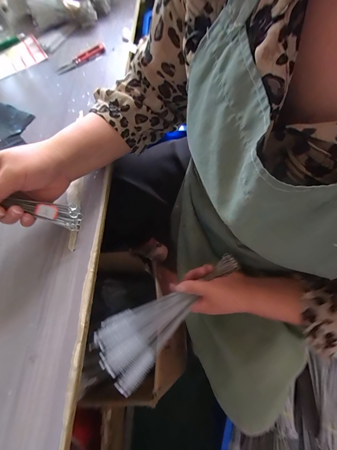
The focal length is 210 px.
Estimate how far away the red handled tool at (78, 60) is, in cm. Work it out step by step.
Edge pixels: (57, 72), (104, 46)
Real size across the view ≈ 11.7 cm
Size in pixels = sqrt((104 - 57)^2 + (72 - 46)^2) = 54 px
Depth = focal length * real size / size in pixels = 210 * 11.7 / 54 = 45.5 cm
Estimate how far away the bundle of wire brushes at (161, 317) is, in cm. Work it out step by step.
Edge pixels: (229, 254), (115, 388)
Real size across the view ≈ 29.0 cm
Size in pixels = sqrt((229 - 115)^2 + (388 - 254)^2) = 176 px
Depth = focal length * real size / size in pixels = 210 * 29.0 / 176 = 34.6 cm
